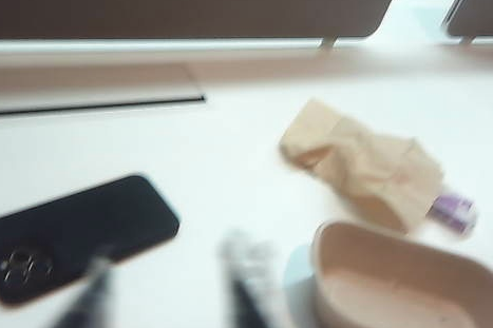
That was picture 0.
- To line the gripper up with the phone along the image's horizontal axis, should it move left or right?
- Left
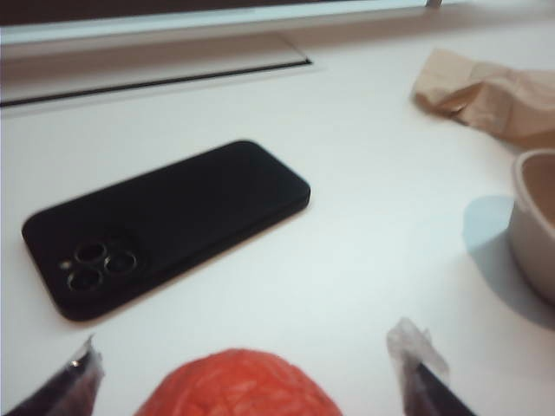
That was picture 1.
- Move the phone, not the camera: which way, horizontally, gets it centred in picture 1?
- Right
